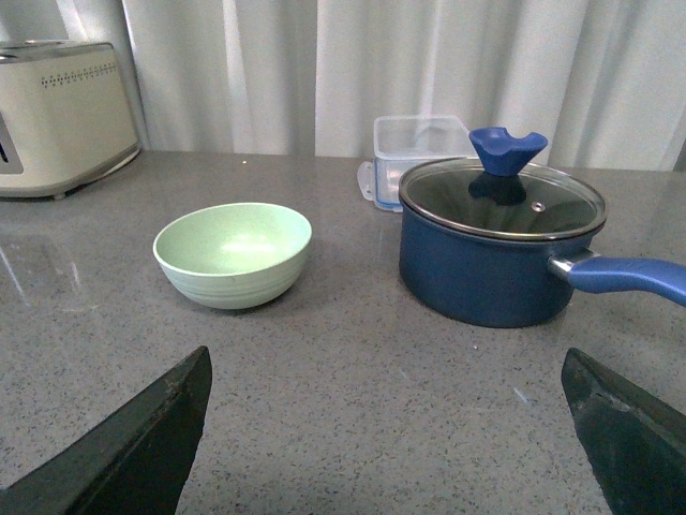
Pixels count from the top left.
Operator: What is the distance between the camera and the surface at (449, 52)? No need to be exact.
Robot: The depth at the surface at (449, 52) is 62 cm.
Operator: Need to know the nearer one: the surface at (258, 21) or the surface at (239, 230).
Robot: Between the surface at (258, 21) and the surface at (239, 230), the one more in the foreground is the surface at (239, 230).
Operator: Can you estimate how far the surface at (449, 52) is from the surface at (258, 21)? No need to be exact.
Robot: The distance from the surface at (258, 21) to the surface at (449, 52) is 29 cm.
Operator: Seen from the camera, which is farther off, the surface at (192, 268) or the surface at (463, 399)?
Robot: Of the surface at (192, 268) and the surface at (463, 399), the one sitting further away is the surface at (192, 268).
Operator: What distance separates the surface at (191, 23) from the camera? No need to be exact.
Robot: From where the picture was taken, the surface at (191, 23) is about 66 cm away.
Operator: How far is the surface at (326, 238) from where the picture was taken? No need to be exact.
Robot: Measured from the camera, the surface at (326, 238) is 48 cm away.
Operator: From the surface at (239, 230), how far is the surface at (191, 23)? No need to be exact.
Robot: The straight-line distance between the surface at (239, 230) and the surface at (191, 23) is 44 cm.
